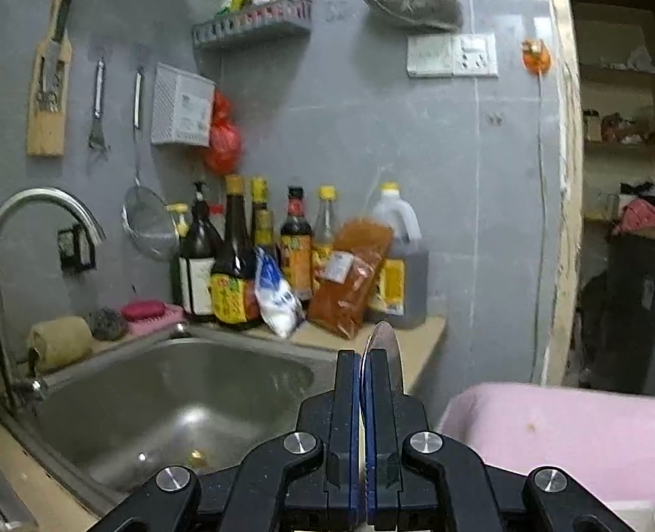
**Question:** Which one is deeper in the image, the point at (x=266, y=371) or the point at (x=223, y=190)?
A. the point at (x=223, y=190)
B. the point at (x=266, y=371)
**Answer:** A. the point at (x=223, y=190)

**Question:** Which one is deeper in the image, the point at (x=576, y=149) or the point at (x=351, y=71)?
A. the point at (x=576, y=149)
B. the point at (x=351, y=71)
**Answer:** B. the point at (x=351, y=71)

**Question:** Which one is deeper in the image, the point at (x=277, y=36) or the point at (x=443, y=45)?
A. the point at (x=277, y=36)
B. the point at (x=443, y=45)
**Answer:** A. the point at (x=277, y=36)

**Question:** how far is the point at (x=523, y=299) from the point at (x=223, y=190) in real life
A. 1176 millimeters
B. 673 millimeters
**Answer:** B. 673 millimeters

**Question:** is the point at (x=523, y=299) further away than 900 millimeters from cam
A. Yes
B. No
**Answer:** B. No

